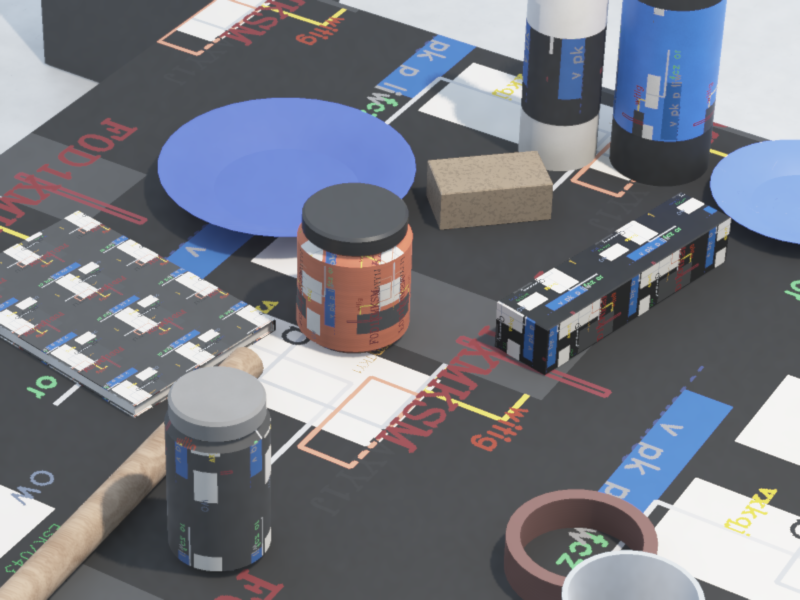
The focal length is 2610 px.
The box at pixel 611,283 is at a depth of 179cm.
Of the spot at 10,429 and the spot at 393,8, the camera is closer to the spot at 10,429.
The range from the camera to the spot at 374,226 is 174cm.
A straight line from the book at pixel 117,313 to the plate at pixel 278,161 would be 23cm long.
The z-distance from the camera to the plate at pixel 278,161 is 197cm.
